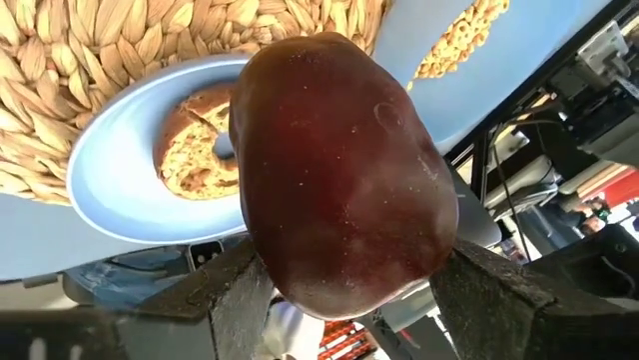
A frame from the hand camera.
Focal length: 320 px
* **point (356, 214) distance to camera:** 3 inches
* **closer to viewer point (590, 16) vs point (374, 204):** point (374, 204)
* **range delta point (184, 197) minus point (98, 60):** 3 inches
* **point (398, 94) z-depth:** 3 inches
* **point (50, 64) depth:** 6 inches
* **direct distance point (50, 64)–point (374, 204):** 7 inches
